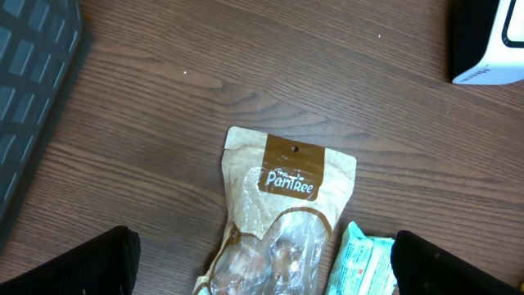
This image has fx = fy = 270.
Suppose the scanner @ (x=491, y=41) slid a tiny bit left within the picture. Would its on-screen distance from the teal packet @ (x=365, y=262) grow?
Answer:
No
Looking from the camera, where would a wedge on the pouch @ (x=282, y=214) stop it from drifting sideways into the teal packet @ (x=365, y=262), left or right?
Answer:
Right
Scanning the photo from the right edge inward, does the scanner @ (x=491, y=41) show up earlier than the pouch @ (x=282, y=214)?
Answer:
Yes
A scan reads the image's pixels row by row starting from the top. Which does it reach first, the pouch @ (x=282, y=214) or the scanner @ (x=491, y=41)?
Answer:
The scanner
